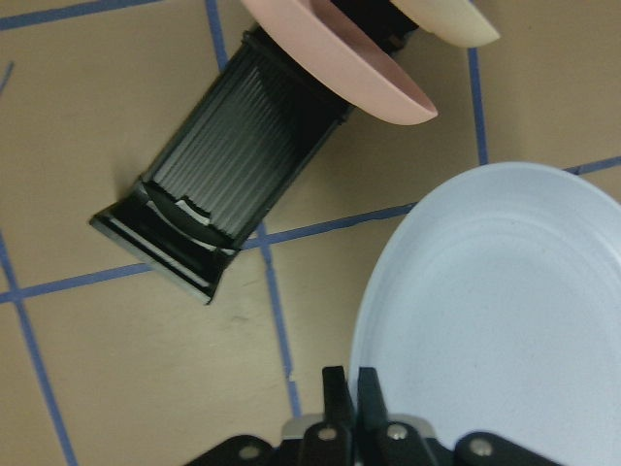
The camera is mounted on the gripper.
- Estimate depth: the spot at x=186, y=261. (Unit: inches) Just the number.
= 15.2
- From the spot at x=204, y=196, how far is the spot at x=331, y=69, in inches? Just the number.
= 8.5
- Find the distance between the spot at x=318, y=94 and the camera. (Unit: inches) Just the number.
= 16.4
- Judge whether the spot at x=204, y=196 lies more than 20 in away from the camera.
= No.
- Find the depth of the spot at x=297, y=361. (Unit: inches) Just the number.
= 19.3
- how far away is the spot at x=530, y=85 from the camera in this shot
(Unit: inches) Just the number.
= 18.2
